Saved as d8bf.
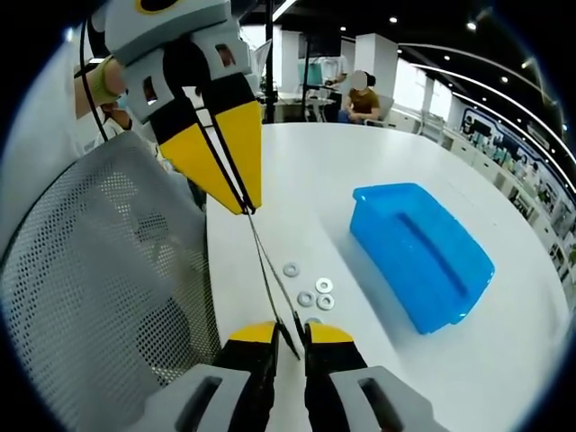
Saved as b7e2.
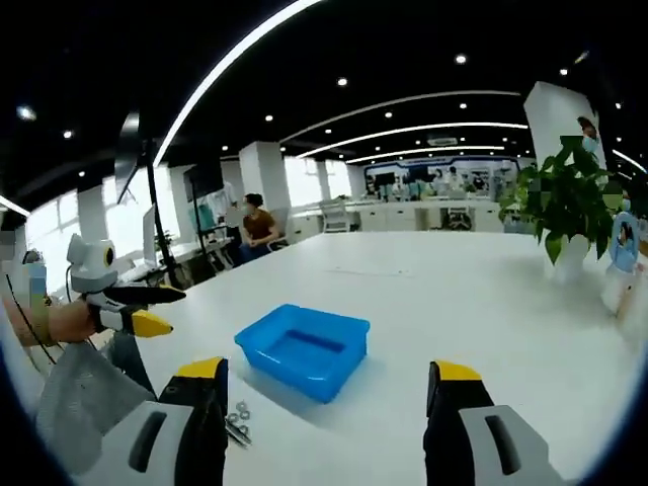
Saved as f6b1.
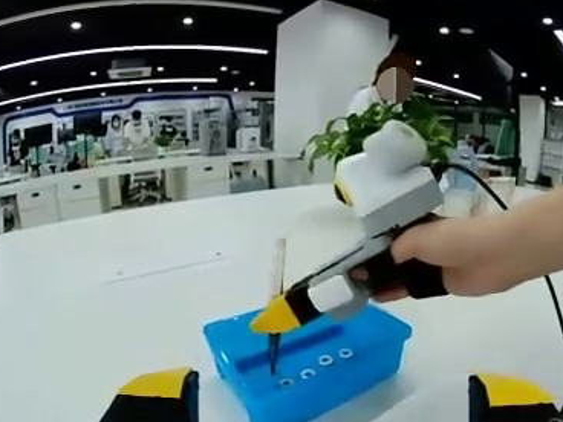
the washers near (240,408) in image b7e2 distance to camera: 0.205m
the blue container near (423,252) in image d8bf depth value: 0.198m
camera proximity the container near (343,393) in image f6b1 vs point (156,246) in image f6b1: the container near (343,393) in image f6b1
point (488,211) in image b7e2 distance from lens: 2.053m
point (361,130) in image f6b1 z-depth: 0.765m
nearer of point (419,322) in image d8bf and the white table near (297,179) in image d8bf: point (419,322) in image d8bf
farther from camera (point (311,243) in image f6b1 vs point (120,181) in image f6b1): point (120,181) in image f6b1
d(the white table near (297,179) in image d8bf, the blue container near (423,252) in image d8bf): 0.225m
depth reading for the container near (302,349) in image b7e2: 0.317m
